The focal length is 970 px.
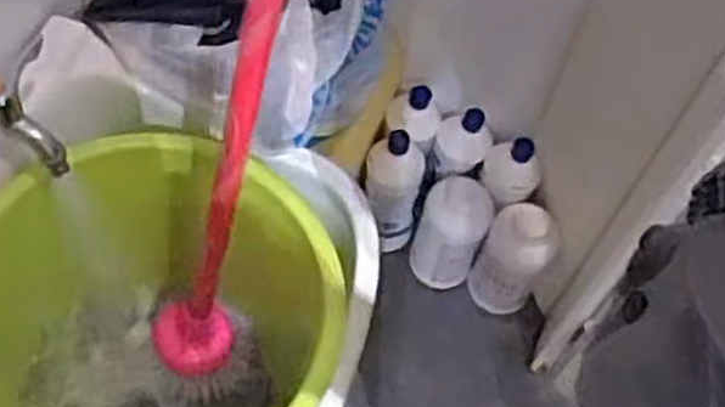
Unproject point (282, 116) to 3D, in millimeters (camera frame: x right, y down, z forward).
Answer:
(-73, -80, 871)

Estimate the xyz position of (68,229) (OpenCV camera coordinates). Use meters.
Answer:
(-0.262, 0.022, 0.857)

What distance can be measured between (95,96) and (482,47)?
54.6 centimetres

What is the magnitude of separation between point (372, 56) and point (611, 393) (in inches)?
21.19

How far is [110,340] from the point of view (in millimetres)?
923

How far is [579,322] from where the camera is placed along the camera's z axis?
4.045 feet

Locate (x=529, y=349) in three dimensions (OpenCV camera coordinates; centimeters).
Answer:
(23.2, 20.2, 138.2)

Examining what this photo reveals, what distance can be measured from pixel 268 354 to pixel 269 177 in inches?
8.61

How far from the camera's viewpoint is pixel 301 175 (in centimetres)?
89.5

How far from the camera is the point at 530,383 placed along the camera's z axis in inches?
53.47

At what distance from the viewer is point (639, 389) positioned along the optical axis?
47.3 centimetres

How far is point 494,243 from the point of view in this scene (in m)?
1.282

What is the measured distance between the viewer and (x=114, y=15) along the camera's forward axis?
86.0 cm

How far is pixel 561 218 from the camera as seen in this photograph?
124.9 centimetres

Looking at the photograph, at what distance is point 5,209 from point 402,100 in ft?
1.987

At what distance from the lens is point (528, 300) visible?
1403 mm

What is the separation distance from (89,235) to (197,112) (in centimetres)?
14.9

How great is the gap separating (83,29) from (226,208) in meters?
0.255
